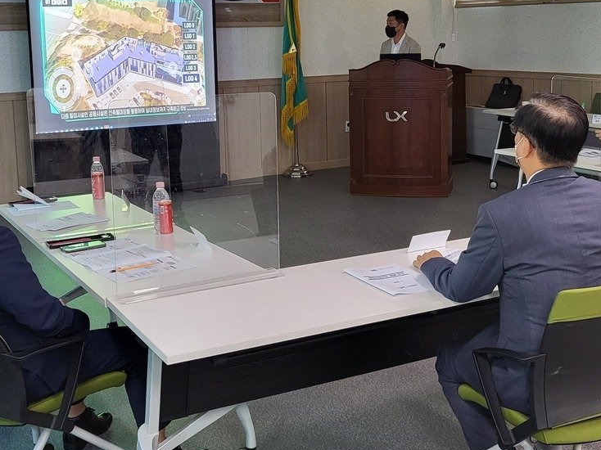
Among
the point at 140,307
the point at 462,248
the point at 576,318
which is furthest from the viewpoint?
the point at 462,248

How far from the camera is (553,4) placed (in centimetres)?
875

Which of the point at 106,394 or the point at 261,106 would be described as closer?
the point at 261,106

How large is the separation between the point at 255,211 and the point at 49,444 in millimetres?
1168

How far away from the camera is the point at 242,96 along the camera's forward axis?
3299 mm

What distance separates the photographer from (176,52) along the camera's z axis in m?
8.18

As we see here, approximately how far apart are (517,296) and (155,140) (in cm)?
188

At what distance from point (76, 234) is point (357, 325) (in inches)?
62.6

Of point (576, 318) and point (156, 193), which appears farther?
point (156, 193)

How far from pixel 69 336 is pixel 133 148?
1209 mm

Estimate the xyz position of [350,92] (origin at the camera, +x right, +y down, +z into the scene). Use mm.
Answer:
(476, -1270, 7985)

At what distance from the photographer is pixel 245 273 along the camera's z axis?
3033 mm

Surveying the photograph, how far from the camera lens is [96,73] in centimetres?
775

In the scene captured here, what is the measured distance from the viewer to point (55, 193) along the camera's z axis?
436 cm

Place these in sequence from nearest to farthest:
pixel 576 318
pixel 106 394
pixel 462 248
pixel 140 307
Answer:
pixel 576 318 < pixel 140 307 < pixel 462 248 < pixel 106 394

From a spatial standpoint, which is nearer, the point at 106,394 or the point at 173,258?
the point at 173,258

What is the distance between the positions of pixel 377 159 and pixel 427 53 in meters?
2.80

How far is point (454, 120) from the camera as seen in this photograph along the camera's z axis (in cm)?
927

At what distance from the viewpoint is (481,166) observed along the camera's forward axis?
9226 mm

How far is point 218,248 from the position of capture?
321 centimetres

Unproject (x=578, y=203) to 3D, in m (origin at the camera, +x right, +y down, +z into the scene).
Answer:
(0.80, -0.06, 2.39)

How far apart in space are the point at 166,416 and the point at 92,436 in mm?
330

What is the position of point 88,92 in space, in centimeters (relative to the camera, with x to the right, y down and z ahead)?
(-194, -123, 774)
